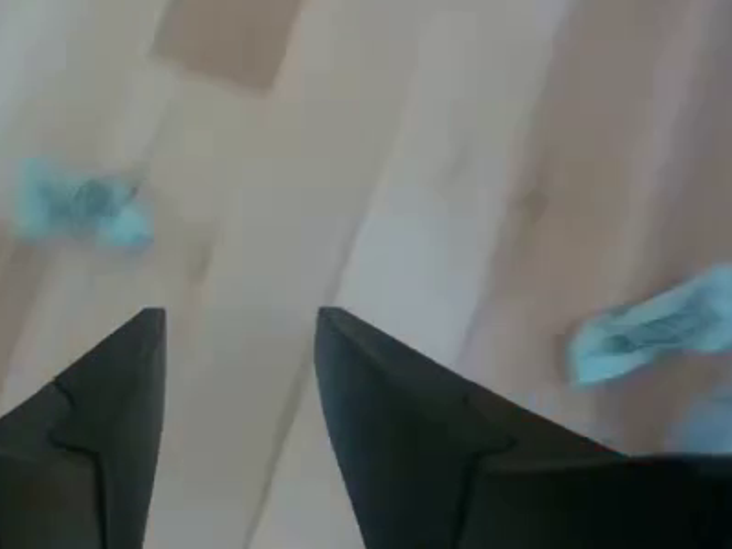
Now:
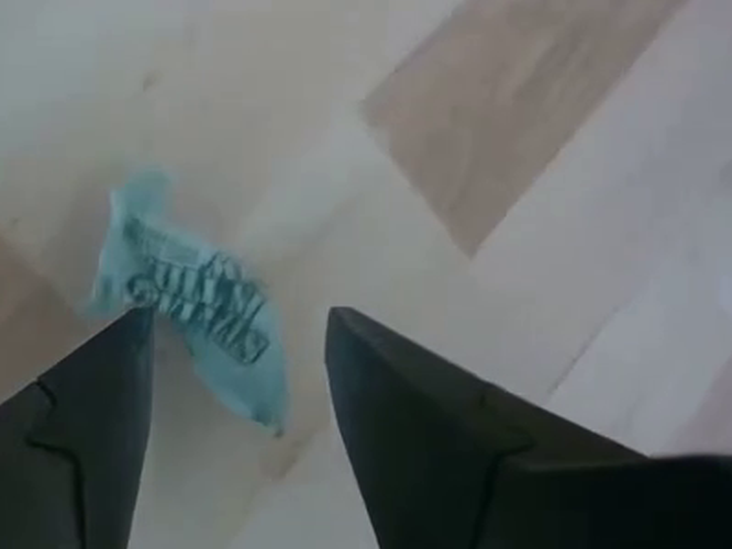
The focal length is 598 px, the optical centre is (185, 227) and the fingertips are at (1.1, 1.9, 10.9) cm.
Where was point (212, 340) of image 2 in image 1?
[100, 215]
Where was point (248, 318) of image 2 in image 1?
[111, 197]
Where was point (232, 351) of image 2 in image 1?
[109, 213]
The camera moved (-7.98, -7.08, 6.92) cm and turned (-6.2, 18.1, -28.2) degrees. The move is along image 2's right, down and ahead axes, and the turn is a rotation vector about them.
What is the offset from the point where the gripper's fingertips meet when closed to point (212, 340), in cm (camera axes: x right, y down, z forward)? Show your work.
Match in image 1: (100, 215)
Lens distortion: small
Corrected for the turn = (100, 215) rotated by (6.2, -18.1, 28.2) degrees = (-68, 55)
Parallax in y = 55 − 340 = -285 px
Pixels from centre = 55 − 227 = -172 px
Depth = (focal length × move down − pixels from centre × move ahead) / parallax = (598 × (-7.08) − (-172) × 6.92) / (-285) = (-4233.84 − (-1190.24)) / (-285) = -3043.6 / (-285) = 10.7 cm
Right of the camera = (x − centre x) × depth / focal length = (212 − 185) × 10.7 / 598 = 0.5 cm
Down from the camera = (y − centre y) × depth / focal length = (340 − 227) × 10.7 / 598 = 2.0 cm
From the fingertips = (right, down, depth) − fingertips = (0.5, 2.0, 10.7) − (1.1, 1.9, 10.9) = (-0.6, 0.1, -0.2) cm
If I closed now, would that point be between the fingertips? yes
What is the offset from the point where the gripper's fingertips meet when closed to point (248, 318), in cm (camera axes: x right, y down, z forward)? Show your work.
Match in image 1: (111, 197)
Lens distortion: small
Corrected for the turn = (111, 197) rotated by (6.2, -18.1, 28.2) degrees = (-47, 44)
Parallax in x = -47 − 248 = -295 px
Pixels from centre = -47 − 185 = -232 px
Depth = (focal length × move right − pixels from centre × move ahead) / parallax = (598 × (-7.98) − (-232) × 6.92) / (-295) = (-4772.04 − (-1605.44)) / (-295) = -3166.6 / (-295) = 10.7 cm
Right of the camera = (x − centre x) × depth / focal length = (248 − 185) × 10.7 / 598 = 1.1 cm
Down from the camera = (y − centre y) × depth / focal length = (318 − 227) × 10.7 / 598 = 1.6 cm
From the fingertips = (right, down, depth) − fingertips = (1.1, 1.6, 10.7) − (1.1, 1.9, 10.9) = (0.0, -0.3, -0.2) cm
If I closed now, would that point be between the fingertips? yes
